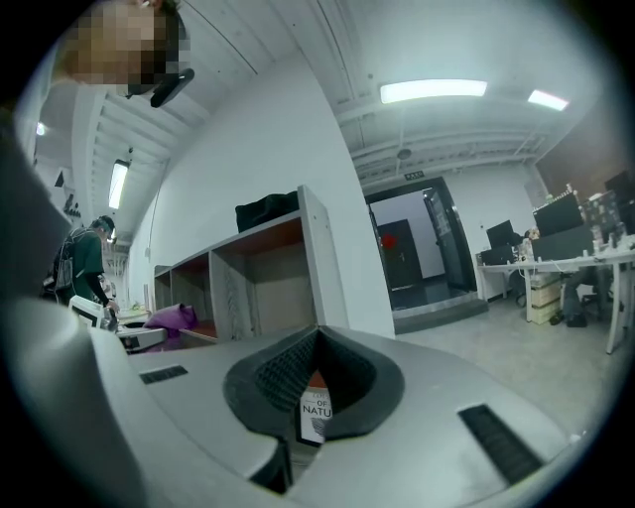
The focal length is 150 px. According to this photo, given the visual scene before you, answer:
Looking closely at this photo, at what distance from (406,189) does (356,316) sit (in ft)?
11.33

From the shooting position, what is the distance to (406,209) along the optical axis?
10.398ft

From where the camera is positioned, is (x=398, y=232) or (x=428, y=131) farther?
(x=398, y=232)

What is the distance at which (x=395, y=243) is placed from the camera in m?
3.25

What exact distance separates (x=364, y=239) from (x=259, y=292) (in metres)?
0.32

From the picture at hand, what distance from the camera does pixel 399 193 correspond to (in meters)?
2.91

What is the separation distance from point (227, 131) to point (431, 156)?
3.14m

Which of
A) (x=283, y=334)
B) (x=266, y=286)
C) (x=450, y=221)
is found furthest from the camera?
(x=450, y=221)

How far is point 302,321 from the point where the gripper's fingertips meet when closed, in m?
0.28

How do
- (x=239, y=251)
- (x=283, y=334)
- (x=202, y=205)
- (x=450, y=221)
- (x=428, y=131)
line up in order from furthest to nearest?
(x=450, y=221) > (x=428, y=131) > (x=202, y=205) > (x=239, y=251) > (x=283, y=334)

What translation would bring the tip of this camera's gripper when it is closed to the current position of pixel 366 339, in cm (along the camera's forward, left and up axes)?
(-2.6, -3.7, -0.2)

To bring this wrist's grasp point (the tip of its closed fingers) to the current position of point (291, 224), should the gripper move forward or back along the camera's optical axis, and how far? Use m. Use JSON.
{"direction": "forward", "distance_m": 0.150}

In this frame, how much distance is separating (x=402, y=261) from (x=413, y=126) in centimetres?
264.6

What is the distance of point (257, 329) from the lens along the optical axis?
1.243ft

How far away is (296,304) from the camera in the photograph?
360 mm

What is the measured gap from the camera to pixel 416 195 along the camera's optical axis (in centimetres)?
311.2

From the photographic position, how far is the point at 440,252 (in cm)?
283.7

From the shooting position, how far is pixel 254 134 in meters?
0.54

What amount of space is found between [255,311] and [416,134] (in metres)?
2.77

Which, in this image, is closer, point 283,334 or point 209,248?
point 283,334

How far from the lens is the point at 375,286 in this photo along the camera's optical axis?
29.8 centimetres

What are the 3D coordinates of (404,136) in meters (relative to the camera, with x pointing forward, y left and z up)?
(1.686, -1.270, 1.653)

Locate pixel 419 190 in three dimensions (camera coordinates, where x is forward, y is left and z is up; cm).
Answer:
(277.7, -223.1, 128.3)

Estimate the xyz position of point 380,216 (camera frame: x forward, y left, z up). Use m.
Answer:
(3.371, -1.513, 0.785)

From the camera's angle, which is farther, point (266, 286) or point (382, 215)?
point (382, 215)

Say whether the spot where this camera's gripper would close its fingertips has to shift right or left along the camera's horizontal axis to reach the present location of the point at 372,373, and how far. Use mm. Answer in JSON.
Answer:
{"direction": "right", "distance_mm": 31}

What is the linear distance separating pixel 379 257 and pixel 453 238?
3.50m
